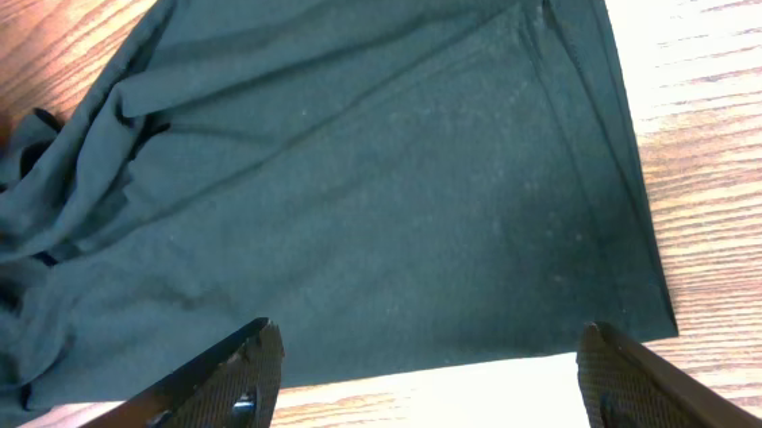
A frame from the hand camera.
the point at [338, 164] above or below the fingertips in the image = Above
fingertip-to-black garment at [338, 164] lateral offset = Left: 5.3 cm
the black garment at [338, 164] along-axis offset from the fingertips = 16.4 cm
